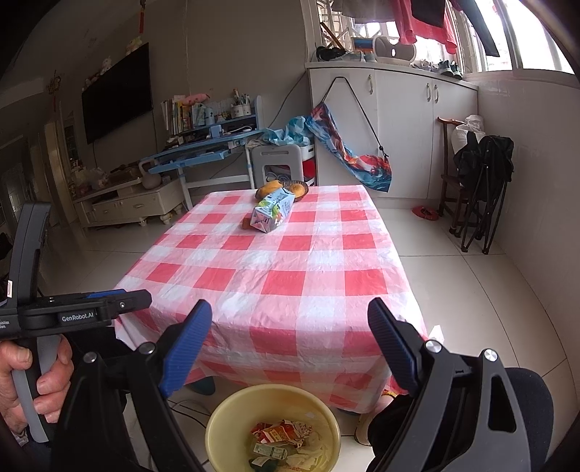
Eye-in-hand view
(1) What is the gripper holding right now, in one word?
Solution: Nothing
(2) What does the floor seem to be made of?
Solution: The floor seems to be made of large, pale tiles.
(3) I want to know how far the spot located at (277, 163) is from the camera.
Solution: 134.3 cm
(4) How much distance separates the camera from the spot located at (273, 215)?
Solution: 42.9 cm
(5) Which sits in front relative to the camera, pixel (234, 218) or the red-and-white checked table located at (283, 269)?
Solution: the red-and-white checked table located at (283, 269)
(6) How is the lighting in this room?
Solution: Daylight from windows
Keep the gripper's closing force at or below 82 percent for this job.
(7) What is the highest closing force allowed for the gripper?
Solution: 82 percent
